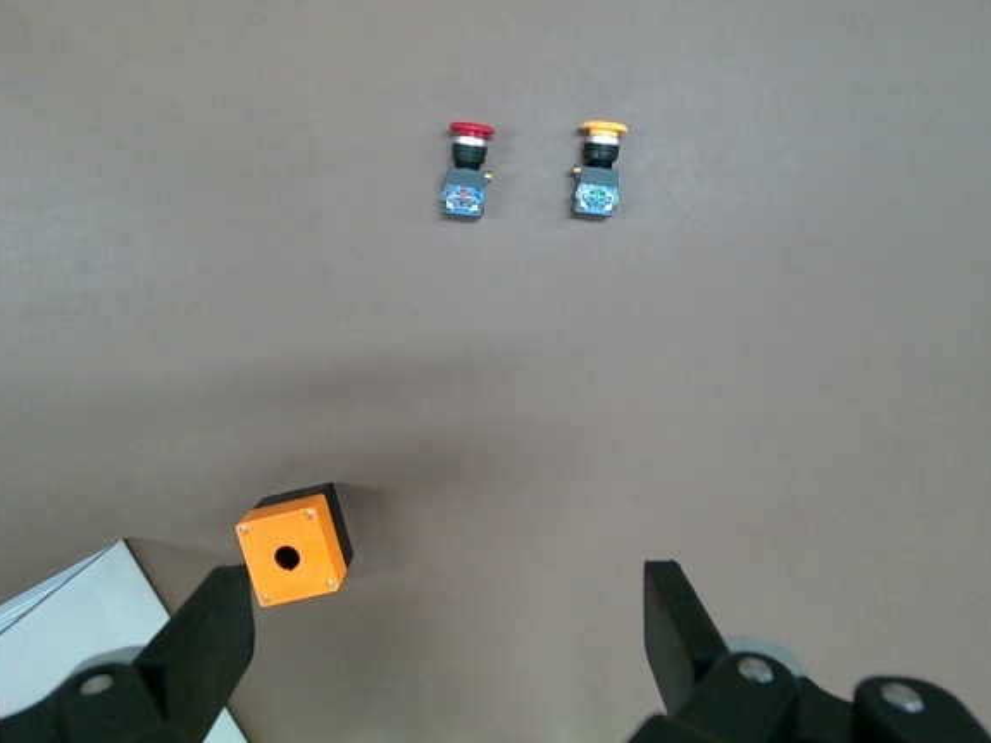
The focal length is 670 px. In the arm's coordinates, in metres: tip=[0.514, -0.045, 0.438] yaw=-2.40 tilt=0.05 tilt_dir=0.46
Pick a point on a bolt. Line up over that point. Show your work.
Bolt: at (898, 695)
Going straight down, the gripper lands at: (496, 347)
Offset right in the picture ≈ 0.073 m
Offset up in the picture ≈ 0.013 m (measured parallel to the ground, though from here the point appears below the landing spot)
Picture right, in the arm's axes = (cos(yaw), sin(yaw)) = (cos(-2.40), sin(-2.40)) = (-0.737, -0.675)
Picture up, in the arm's axes = (-sin(yaw), cos(yaw)) = (0.675, -0.737)
Move = offset right × picture right + offset up × picture up = 0.073 × (-0.737, -0.675) + 0.013 × (0.675, -0.737) = (-0.045, -0.059) m
Target = tip + move = (0.514, -0.045) + (-0.045, -0.059) = (0.469, -0.104) m
Distance to move = √((-0.045)² + (-0.059)²) = 0.074 m
Already lined up (within 0.02 m)? 0.074 ≥ 0.02, so no
